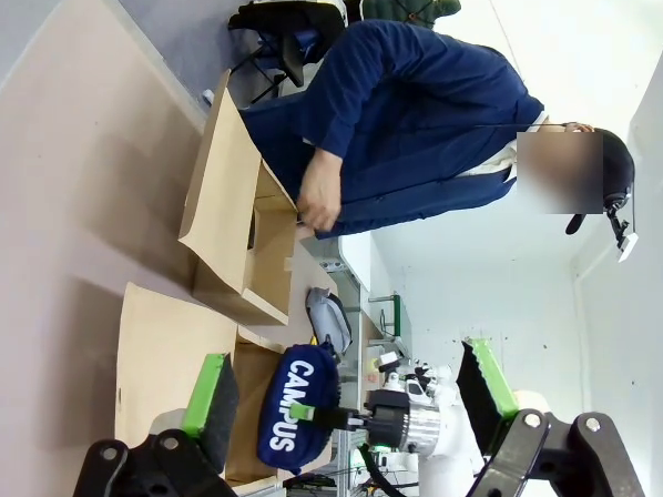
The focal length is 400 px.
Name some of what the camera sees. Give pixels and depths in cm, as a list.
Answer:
- box (223, 209): 49.4 cm
- case (276, 428): 57.6 cm

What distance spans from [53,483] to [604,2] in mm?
3187

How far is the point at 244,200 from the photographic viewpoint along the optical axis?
57.3 cm

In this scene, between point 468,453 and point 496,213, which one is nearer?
point 468,453

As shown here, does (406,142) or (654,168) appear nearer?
(406,142)

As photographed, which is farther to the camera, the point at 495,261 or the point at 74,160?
the point at 495,261

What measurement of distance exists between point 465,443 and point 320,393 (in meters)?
0.25

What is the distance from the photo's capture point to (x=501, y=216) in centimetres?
321.8

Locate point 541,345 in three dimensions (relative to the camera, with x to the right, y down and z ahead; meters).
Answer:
(1.811, 0.830, 3.077)

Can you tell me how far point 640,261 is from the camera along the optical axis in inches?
86.97

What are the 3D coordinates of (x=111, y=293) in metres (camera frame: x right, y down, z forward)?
(-0.256, 0.052, 0.419)

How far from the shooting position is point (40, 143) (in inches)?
12.71

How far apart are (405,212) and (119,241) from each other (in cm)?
64.0

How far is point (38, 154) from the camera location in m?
0.32

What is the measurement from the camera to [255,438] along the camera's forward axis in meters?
0.61

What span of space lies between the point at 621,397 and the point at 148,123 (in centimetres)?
310.1

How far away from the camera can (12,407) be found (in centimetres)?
26.4

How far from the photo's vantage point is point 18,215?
0.977 feet
